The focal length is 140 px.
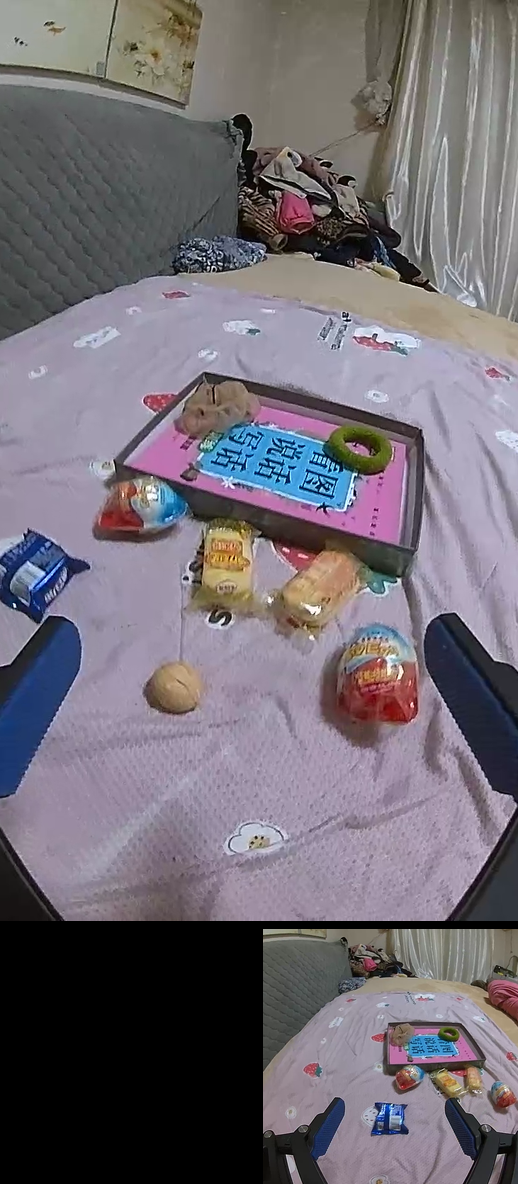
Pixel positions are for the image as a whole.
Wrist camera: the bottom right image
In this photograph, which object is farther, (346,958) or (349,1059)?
(346,958)

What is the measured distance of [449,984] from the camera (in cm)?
127.8

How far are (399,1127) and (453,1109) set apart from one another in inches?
7.32

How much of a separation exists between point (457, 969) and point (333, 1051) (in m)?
2.898

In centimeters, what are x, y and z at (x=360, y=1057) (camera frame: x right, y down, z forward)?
(-9.3, 0.3, 43.4)

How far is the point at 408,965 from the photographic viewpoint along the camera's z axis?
214.5cm

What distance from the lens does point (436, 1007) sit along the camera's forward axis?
710mm

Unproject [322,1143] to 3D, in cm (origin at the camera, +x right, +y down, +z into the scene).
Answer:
(-4.3, 5.4, 6.8)

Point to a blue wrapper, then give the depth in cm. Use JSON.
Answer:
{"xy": [390, 1119], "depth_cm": 25.8}

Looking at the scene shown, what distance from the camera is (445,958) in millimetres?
2074

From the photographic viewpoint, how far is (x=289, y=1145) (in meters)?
0.054

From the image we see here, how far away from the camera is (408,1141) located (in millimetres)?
236

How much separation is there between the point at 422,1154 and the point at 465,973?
3.168 meters

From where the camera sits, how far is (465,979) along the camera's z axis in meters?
2.334

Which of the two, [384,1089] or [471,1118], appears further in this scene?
[384,1089]

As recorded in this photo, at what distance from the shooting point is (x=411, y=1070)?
33.2 centimetres

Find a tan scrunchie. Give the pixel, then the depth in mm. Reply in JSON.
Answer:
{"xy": [402, 1034], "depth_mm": 473}

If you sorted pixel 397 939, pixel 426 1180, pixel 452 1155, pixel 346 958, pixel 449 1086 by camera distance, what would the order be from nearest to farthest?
pixel 426 1180, pixel 452 1155, pixel 449 1086, pixel 346 958, pixel 397 939

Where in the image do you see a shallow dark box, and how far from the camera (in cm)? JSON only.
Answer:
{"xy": [473, 1045], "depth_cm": 44.3}

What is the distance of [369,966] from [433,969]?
1.365 m

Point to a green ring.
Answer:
(448,1034)
